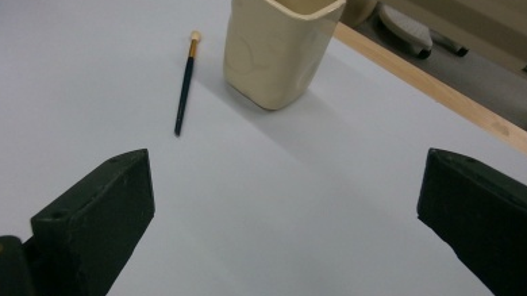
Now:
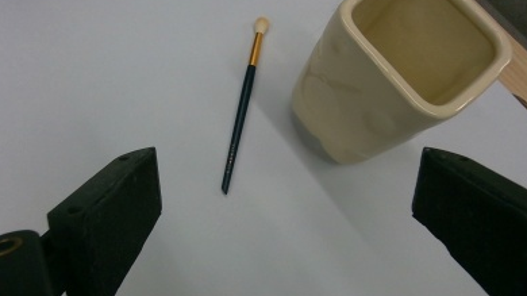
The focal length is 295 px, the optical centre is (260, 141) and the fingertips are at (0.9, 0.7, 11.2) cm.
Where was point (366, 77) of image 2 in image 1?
[261, 13]
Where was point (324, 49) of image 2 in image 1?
[234, 11]
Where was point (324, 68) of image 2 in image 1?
[235, 26]
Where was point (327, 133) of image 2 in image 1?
[253, 82]
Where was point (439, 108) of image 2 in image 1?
[310, 15]
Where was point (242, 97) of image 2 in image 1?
[185, 77]
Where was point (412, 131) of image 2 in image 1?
[302, 42]
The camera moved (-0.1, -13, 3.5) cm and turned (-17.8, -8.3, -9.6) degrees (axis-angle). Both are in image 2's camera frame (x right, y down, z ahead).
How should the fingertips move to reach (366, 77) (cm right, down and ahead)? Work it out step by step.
In image 1: (261, 13)
Lens distortion: small
With the camera's turn undone = (261, 13) rotated by (17.8, 8.3, 9.6) degrees = (345, -115)
Shift in y = -115 - 77 = -192 px
Pixels from centre = -115 - 141 = -256 px
Depth = (focal length * move down - pixels from centre * move ahead) / shift = (295 * (-13) - (-256) * 3.5) / (-192) = (-3835 - (-896)) / (-192) = -2939 / (-192) = 15.3 cm
Right of the camera = (x - centre x) * depth / focal length = (366 - 260) * 15.3 / 295 = 5.5 cm
Down from the camera = (y - centre y) * depth / focal length = (77 - 141) * 15.3 / 295 = -3.3 cm
From the fingertips = (right, down, depth) - fingertips = (5.5, -3.3, 15.3) - (0.9, 0.7, 11.2) = (4.6, -4.0, 4.1) cm
Between the fingers? no
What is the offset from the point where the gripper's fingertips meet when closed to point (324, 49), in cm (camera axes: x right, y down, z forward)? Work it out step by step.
In image 1: (234, 11)
Lens distortion: small
With the camera's turn undone = (234, 11) rotated by (17.8, 8.3, 9.6) degrees = (312, -121)
Shift in y = -121 - 49 = -170 px
Pixels from centre = -121 - 141 = -262 px
Depth = (focal length * move down - pixels from centre * move ahead) / shift = (295 * (-13) - (-262) * 3.5) / (-170) = (-3835 - (-917)) / (-170) = -2918 / (-170) = 17.2 cm
Right of the camera = (x - centre x) * depth / focal length = (324 - 260) * 17.2 / 295 = 3.7 cm
Down from the camera = (y - centre y) * depth / focal length = (49 - 141) * 17.2 / 295 = -5.4 cm
From the fingertips = (right, down, depth) - fingertips = (3.7, -5.4, 17.2) - (0.9, 0.7, 11.2) = (2.8, -6.1, 6.0) cm
Between the fingers? no
